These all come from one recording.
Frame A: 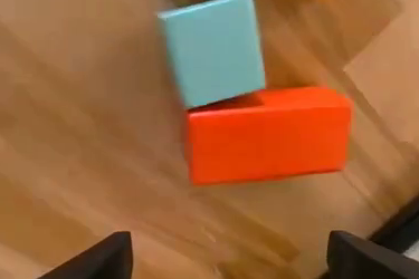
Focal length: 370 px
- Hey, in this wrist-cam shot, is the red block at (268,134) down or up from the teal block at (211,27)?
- Down.
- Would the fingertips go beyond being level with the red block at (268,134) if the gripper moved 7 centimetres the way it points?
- Yes.
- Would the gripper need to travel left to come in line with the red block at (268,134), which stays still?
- No.
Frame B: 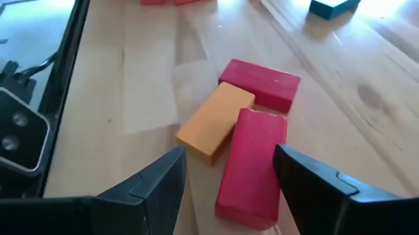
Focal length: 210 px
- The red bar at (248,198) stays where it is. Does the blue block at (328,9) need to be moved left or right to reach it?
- Left.
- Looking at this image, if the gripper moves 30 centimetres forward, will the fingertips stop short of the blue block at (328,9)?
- No.
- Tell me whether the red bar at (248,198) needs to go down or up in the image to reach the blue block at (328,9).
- Up.
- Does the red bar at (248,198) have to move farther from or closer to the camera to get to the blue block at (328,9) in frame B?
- Farther.
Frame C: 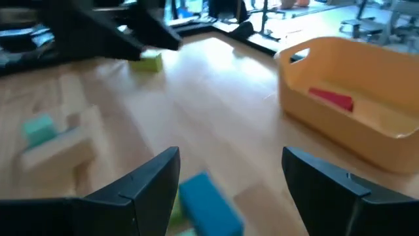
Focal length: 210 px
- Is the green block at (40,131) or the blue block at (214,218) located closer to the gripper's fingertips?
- The blue block.
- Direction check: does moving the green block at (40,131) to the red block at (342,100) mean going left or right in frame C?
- Right.
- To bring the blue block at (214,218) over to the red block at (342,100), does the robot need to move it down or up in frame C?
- Up.
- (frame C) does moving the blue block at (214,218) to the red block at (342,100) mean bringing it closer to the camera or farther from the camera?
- Farther.
